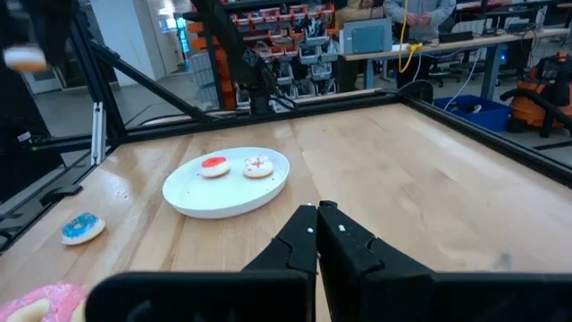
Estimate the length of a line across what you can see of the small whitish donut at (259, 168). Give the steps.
Real size ≈ 4.5 cm
Edge pixels: (245, 166), (273, 166)
Apparent size = 273 − 245 = 28 px
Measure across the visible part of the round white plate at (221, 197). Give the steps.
Real size ≈ 18.8 cm
Edge pixels: (163, 197), (289, 169)
Apparent size = √((289 − 163)² + (197 − 169)²) = 129 px
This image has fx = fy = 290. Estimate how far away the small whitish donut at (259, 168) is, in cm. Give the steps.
Depth = focal length × real size / apparent size = 290 × 4.5 / 28 = 46.6 cm
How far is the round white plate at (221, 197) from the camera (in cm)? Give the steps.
Depth = focal length × real size / apparent size = 290 × 18.8 / 129 = 42.3 cm
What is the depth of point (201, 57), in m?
2.554
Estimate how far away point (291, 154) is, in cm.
54.9
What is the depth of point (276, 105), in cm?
76.2
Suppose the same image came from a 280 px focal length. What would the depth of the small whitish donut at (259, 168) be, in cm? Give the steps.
Depth = focal length × real size / apparent size = 280 × 4.5 / 28 = 45.0 cm
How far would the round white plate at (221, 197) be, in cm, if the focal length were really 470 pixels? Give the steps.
Depth = focal length × real size / apparent size = 470 × 18.8 / 129 = 68.5 cm
